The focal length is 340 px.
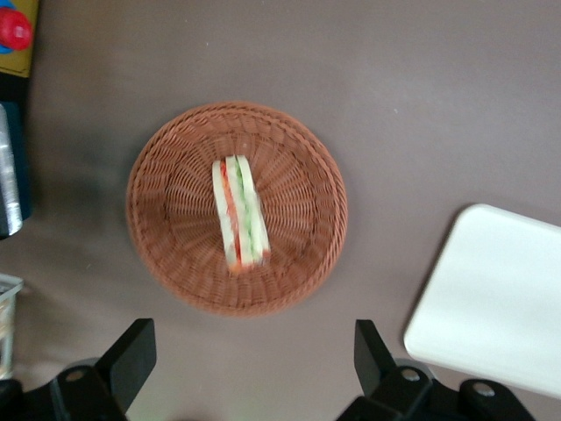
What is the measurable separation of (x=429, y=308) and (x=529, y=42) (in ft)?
1.291

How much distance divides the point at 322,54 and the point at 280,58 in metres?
0.056

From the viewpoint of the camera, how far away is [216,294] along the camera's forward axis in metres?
0.504

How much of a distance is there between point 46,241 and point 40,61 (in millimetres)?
260

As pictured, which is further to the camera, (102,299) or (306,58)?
(102,299)

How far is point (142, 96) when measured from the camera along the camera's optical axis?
0.465 m

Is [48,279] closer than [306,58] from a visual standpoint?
No

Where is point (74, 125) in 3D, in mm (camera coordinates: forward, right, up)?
(478, -295, 126)

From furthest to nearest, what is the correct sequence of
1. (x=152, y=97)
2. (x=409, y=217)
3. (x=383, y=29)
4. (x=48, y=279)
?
(x=48, y=279)
(x=409, y=217)
(x=152, y=97)
(x=383, y=29)

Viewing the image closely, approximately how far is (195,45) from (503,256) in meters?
0.538

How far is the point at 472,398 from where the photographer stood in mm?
92

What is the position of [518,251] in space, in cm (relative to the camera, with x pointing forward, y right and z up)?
(51.0, 35.6, -5.5)

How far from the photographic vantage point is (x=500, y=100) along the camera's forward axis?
45.7cm

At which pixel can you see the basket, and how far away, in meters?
[174, 176], 0.483 meters

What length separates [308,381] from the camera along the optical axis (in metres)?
0.582

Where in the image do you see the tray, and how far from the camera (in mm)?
(500, 299), 532 mm

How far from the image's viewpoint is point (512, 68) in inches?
17.58

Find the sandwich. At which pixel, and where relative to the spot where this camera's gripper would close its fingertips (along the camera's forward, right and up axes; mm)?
(238, 223), offset (244, -40, 43)

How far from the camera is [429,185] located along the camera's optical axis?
0.489m

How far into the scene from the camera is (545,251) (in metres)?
0.510
